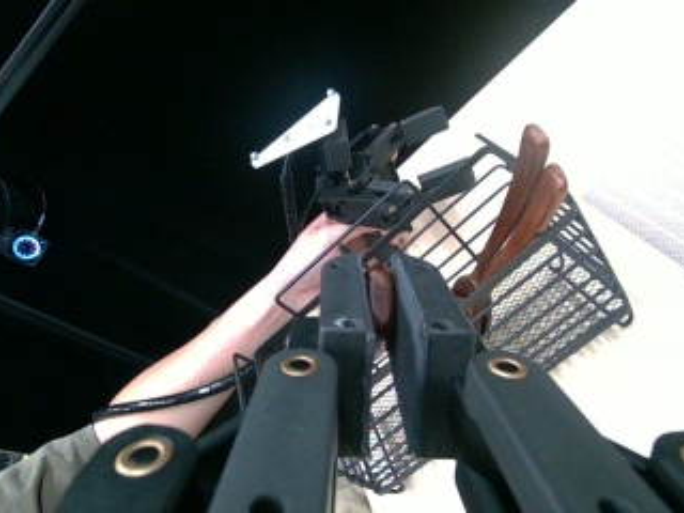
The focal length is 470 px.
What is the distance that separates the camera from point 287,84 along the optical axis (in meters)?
1.081

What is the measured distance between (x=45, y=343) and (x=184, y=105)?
0.659 m

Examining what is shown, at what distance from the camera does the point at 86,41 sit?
0.896m

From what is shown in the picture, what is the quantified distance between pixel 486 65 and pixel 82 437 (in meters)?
1.181

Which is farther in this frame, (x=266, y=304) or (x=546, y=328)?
(x=266, y=304)

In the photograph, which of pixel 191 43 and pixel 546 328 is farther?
pixel 191 43

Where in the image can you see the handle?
[379, 300]

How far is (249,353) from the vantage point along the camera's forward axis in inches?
16.98

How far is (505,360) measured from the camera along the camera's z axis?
71 mm

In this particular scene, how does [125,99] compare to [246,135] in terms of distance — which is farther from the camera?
[246,135]

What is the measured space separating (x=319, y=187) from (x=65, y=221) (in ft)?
3.292

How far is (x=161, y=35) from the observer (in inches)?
36.70

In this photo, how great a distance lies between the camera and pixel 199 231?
50.10 inches

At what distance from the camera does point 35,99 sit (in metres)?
0.936

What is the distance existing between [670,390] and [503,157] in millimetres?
162

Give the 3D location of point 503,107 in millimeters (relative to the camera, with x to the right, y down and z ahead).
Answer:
(165, -152, 479)

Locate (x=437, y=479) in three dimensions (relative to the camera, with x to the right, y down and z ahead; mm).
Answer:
(66, 155, 324)

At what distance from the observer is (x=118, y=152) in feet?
3.497
